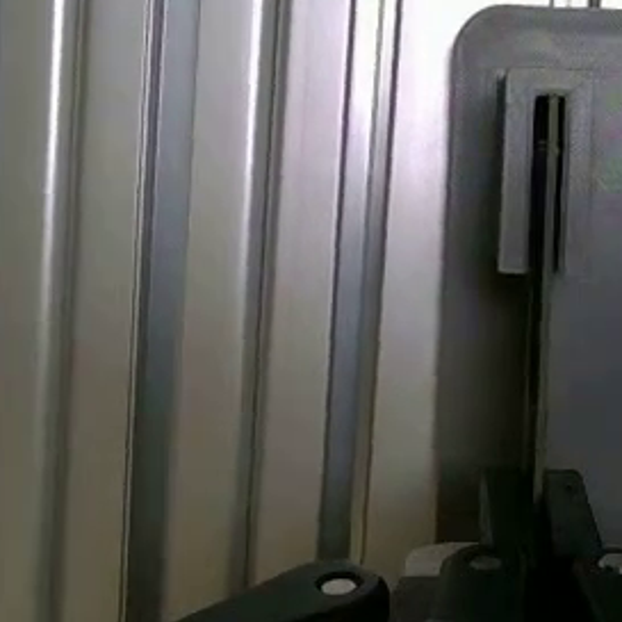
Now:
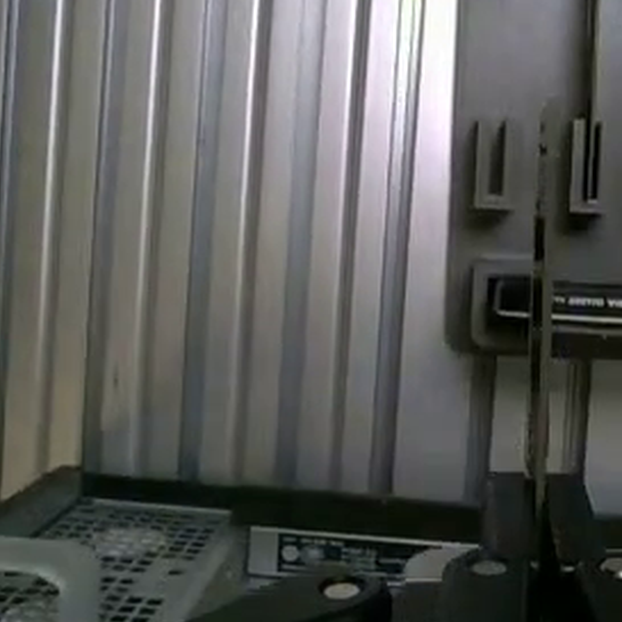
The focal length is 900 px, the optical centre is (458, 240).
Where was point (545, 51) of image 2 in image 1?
[614, 492]
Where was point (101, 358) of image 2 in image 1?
out of view
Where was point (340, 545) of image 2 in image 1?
out of view
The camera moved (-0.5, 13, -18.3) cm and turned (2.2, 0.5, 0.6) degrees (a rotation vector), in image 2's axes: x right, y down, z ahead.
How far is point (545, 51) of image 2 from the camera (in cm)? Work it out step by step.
Same point in image 1: (614, 492)
Lens distortion: small
Corrected for the turn = (614, 492) rotated by (-2.2, -0.5, -0.6) degrees = (611, 528)
Disparity in y = 528 - 51 = 477 px
Pixels from centre = 528 - 240 = 288 px
Depth = (focal length * move down - pixels from centre * move ahead) / disparity = (900 * 13 - 288 * (-18.3)) / 477 = (11700 - (-5270.4)) / 477 = 16970.4 / 477 = 35.6 cm
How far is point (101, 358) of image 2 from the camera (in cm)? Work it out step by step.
Same point in image 1: out of view, so can't triangulate
Depth ≈ 36.0 cm
